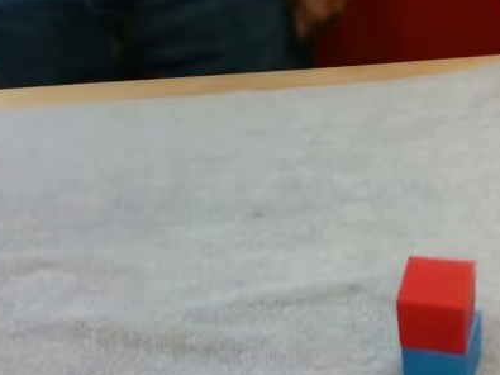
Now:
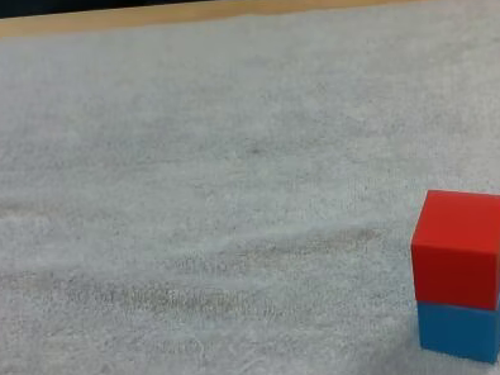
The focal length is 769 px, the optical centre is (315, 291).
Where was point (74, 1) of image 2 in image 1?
[83, 73]
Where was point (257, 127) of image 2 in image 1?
[257, 193]
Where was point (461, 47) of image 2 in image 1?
[433, 123]
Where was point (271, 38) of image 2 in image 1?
[266, 112]
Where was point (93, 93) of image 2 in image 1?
[108, 160]
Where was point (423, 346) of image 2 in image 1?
out of view
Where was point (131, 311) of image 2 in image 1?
[154, 355]
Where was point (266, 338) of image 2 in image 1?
out of view
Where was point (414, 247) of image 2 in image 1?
[399, 303]
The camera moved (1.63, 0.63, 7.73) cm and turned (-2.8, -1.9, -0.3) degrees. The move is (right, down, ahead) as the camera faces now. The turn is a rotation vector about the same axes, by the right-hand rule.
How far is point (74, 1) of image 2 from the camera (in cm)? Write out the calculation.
Same point in image 1: (83, 73)
Lens distortion: small
Without the rotation = (83, 73) rotated by (2.8, 1.9, 0.3) degrees = (109, 33)
Shift in x = 109 − 74 = 35 px
Pixels from centre = 109 − 315 = -206 px
Depth = (focal length × move right − pixels from centre × move ahead) ÷ shift = (769 × 1.63 − (-206) × 7.73) ÷ 35 = (1253.47 − (-1592.38)) ÷ 35 = 2845.85 ÷ 35 = 81.3 cm
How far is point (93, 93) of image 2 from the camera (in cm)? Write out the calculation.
Same point in image 1: (108, 160)
Lens distortion: small
Without the rotation = (108, 160) rotated by (2.8, 1.9, 0.3) degrees = (134, 121)
Shift in x = 134 − 93 = 41 px
Pixels from centre = 134 − 315 = -181 px
Depth = (focal length × move right − pixels from centre × move ahead) ÷ shift = (769 × 1.63 − (-181) × 7.73) ÷ 41 = (1253.47 − (-1399.13)) ÷ 41 = 2652.6 ÷ 41 = 64.7 cm
